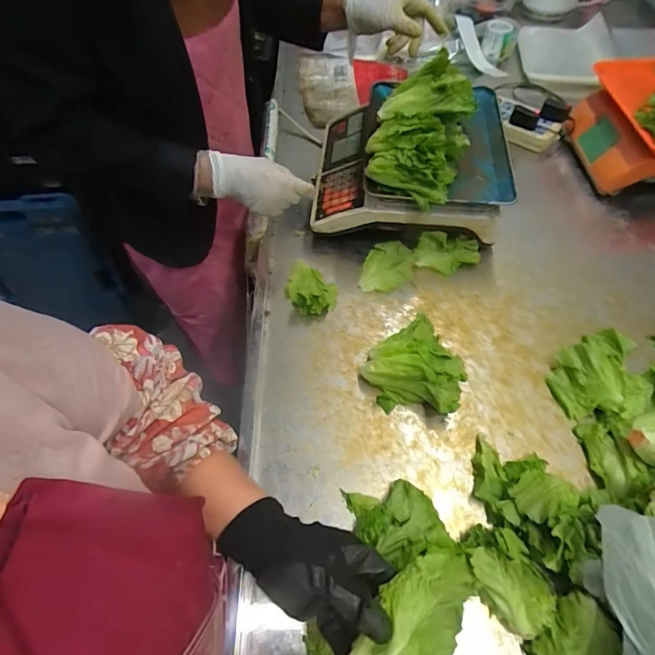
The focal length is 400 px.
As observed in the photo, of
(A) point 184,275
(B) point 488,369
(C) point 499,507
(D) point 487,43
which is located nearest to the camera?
(C) point 499,507

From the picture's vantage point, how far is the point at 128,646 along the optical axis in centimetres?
20.2

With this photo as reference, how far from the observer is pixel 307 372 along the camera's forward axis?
1.895 feet

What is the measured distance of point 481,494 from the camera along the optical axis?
47.3 centimetres

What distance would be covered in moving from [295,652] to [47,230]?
1.209 metres

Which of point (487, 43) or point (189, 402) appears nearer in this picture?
point (189, 402)

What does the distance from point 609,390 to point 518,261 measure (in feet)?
0.836

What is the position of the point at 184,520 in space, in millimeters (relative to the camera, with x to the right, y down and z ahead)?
(-86, 116, 238)

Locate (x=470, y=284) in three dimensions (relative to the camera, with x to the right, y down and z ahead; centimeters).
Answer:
(23.2, -6.9, 64.4)

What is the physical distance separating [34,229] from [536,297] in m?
1.282

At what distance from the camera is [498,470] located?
1.627 ft

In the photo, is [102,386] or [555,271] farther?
[555,271]

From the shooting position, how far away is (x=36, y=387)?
8.54 inches

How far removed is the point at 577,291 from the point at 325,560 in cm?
57.4

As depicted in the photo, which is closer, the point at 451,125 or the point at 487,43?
the point at 451,125

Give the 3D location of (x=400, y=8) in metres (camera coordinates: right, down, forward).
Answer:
(0.109, -0.475, 0.591)

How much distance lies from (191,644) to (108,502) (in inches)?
4.25

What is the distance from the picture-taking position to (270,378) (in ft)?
1.880

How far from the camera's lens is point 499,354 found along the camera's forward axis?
587mm

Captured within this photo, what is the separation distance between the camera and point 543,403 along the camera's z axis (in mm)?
542

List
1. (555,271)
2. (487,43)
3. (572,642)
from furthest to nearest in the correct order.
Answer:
1. (487,43)
2. (555,271)
3. (572,642)

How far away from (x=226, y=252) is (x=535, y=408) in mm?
578

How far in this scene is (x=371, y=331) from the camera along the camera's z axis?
0.607 meters
